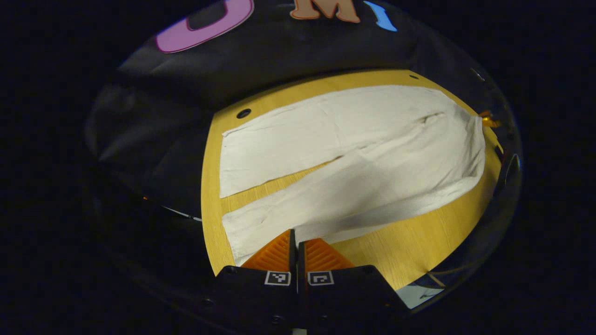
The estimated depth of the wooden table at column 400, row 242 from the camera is 15.5 cm.
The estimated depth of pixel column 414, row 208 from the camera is 17.0 cm.
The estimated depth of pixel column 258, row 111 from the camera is 37.1 cm.
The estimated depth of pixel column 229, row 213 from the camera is 22.8 cm.
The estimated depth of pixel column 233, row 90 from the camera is 39.7 cm.
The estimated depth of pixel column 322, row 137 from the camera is 27.3 cm.
